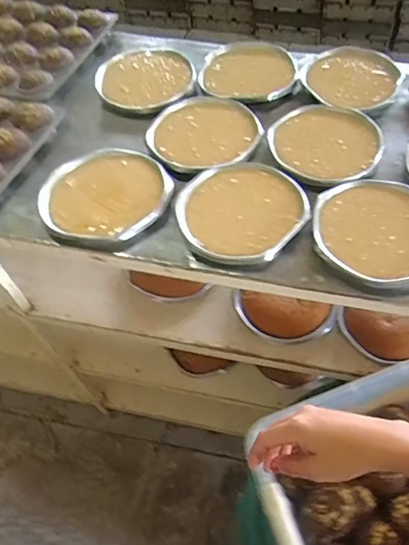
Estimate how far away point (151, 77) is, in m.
0.975
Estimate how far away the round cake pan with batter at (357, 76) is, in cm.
97.5
